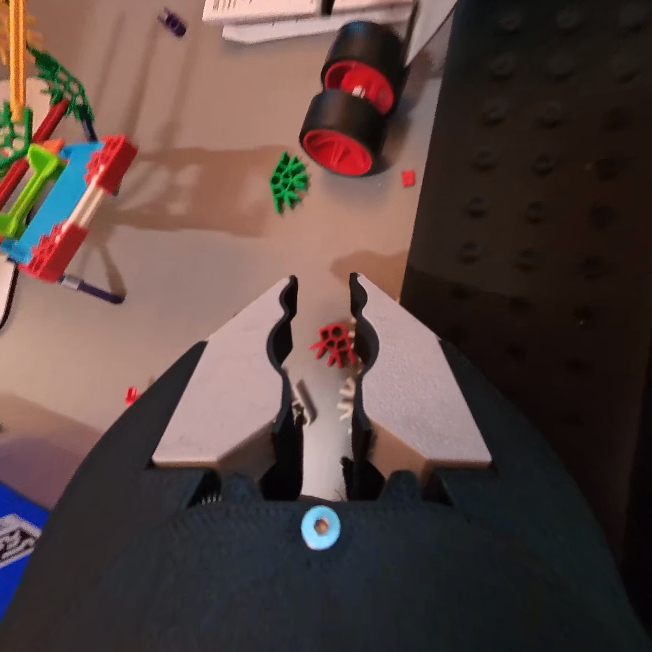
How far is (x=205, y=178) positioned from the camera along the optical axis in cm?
20.6

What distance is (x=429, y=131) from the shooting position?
16.8cm

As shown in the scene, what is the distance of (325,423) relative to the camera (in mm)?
175

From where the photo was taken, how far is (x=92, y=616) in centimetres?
4.3

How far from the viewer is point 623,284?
0.411 ft

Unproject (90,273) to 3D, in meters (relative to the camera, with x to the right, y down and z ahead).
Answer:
(-0.175, -0.040, 0.229)

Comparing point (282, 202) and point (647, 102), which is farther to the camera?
point (282, 202)

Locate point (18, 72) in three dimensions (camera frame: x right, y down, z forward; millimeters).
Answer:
(-153, -126, 147)

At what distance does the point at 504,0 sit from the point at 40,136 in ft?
0.880

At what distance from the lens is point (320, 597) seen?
0.145 feet

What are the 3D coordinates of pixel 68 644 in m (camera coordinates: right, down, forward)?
(-0.032, 0.039, 0.040)

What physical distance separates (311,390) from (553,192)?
149mm

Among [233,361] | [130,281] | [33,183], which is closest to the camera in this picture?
[233,361]

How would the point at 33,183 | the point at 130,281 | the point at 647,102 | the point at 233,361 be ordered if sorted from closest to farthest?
the point at 233,361
the point at 647,102
the point at 33,183
the point at 130,281

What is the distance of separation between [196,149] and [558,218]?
0.219m

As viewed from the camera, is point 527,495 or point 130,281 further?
point 130,281

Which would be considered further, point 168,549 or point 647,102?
point 647,102

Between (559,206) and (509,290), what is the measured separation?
4.1 centimetres

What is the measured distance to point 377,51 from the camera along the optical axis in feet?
0.446

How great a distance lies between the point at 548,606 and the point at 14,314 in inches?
13.77

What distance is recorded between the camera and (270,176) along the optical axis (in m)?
0.193

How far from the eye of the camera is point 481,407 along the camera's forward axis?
7.5 centimetres

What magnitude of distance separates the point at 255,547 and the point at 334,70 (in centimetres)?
18.8
